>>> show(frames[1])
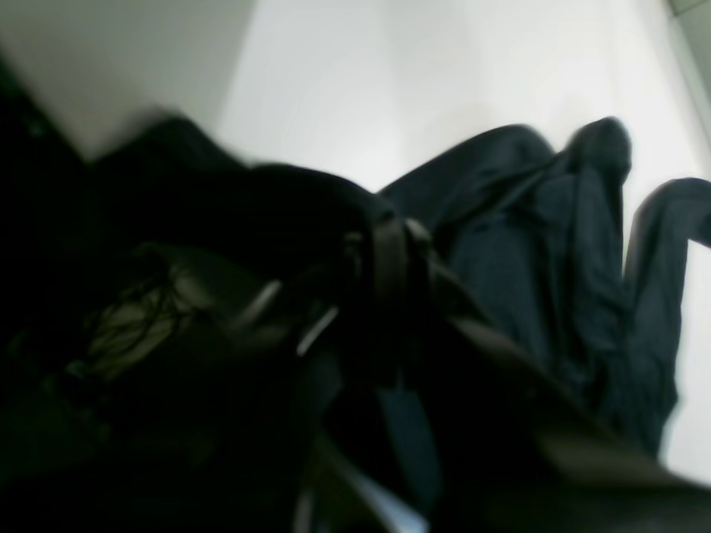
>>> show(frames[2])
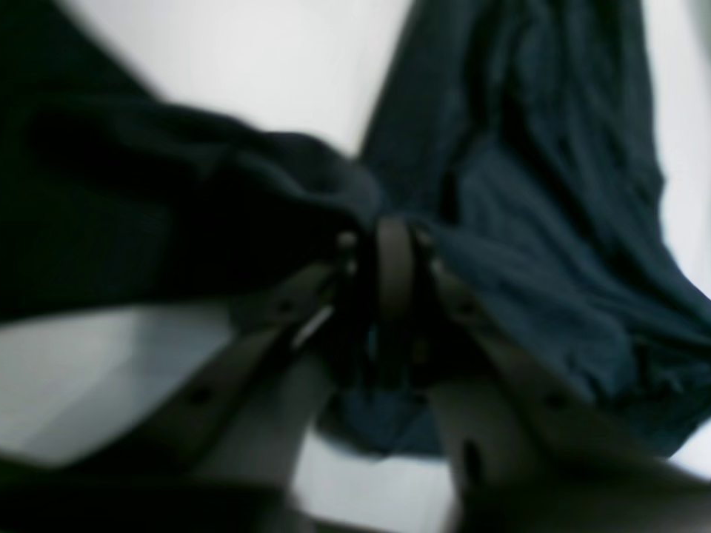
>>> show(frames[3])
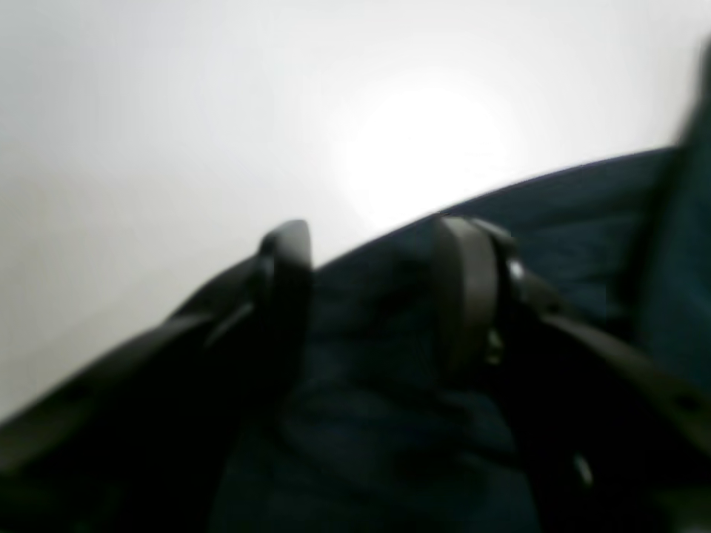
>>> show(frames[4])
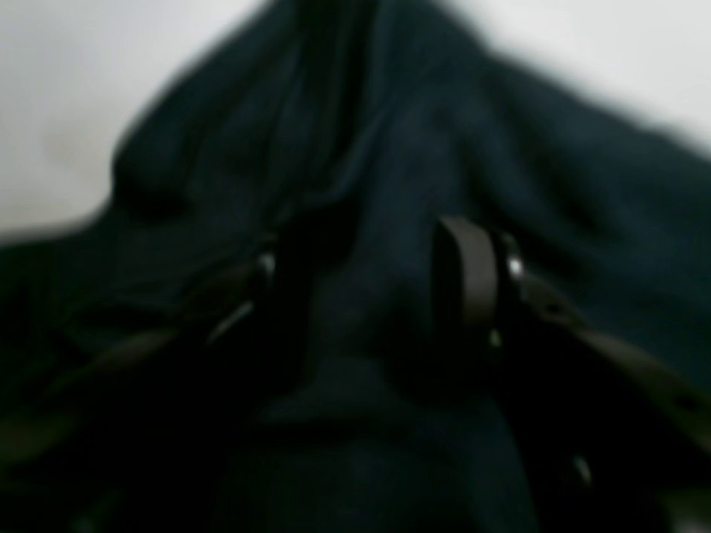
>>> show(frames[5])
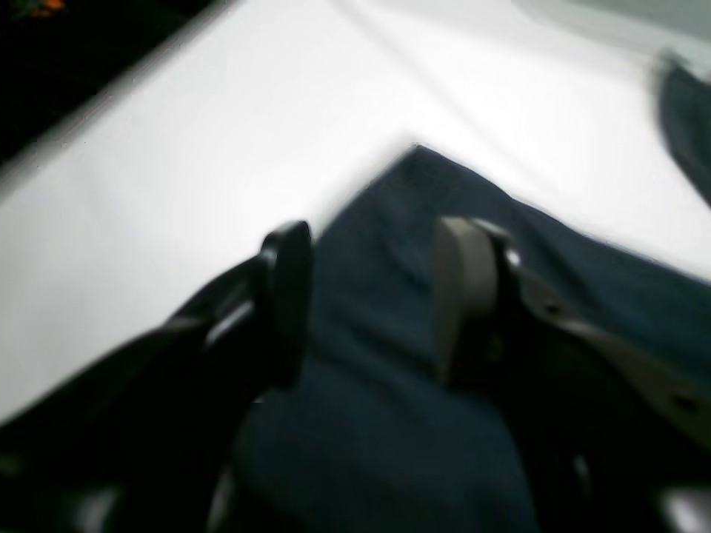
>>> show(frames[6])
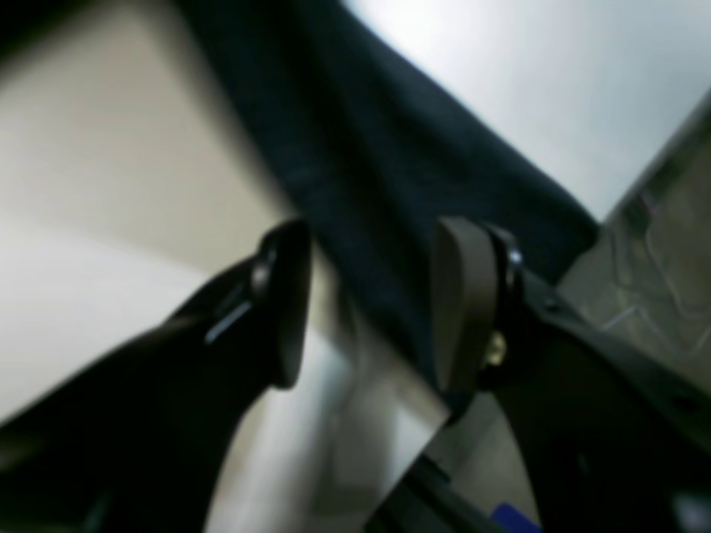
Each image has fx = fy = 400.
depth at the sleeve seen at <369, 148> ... 17.1 centimetres
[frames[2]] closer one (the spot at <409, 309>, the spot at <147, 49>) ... the spot at <409, 309>
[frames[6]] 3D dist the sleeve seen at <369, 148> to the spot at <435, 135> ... 3.2 centimetres
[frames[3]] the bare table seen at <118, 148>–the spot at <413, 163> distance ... 9.3 centimetres
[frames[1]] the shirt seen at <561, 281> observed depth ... 34.4 centimetres
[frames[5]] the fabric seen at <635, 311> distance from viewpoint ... 22.6 centimetres
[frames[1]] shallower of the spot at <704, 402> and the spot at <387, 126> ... the spot at <387, 126>
